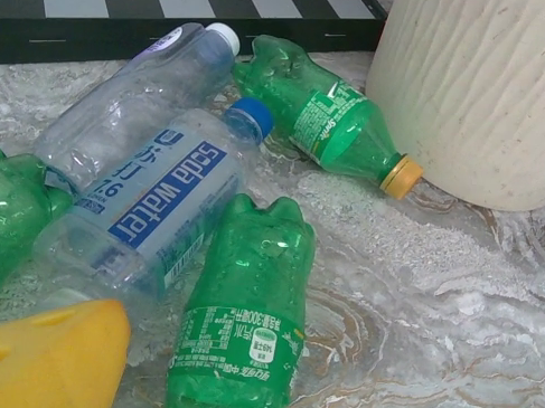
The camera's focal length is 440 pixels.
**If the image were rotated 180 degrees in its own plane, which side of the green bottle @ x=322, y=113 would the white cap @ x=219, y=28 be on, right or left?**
right

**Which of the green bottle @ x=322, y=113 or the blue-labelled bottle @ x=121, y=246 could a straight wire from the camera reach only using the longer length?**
the green bottle

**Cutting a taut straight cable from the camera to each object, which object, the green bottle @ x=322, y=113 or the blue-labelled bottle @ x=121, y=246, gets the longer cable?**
the green bottle

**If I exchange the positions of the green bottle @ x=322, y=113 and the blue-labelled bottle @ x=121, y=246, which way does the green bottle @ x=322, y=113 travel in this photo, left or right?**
left

